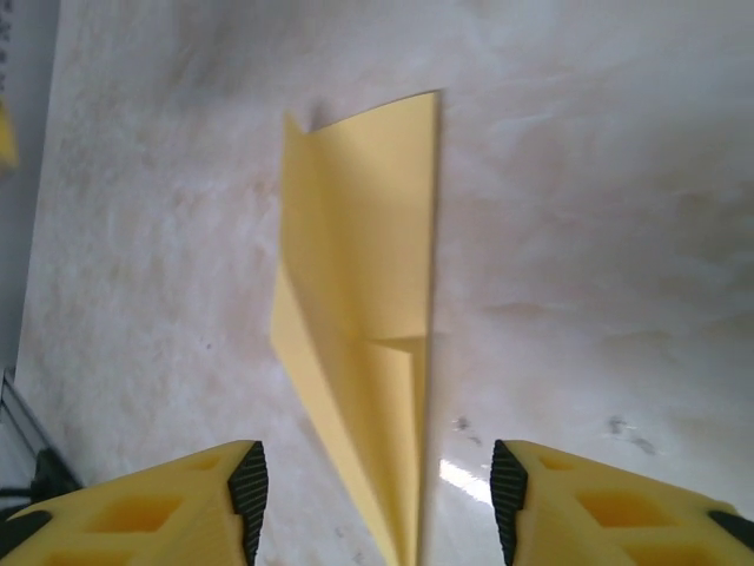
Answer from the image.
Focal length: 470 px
Query: What lateral offset separates the yellow paper seen at (355, 265) from the gripper's fingertips in cm? Round it.
Result: Left by 1 cm.
Query: Give the along-axis distance from the fingertip plane to the yellow paper seen at (355, 265). Report lengths in cm. Round it.
Result: 12 cm.
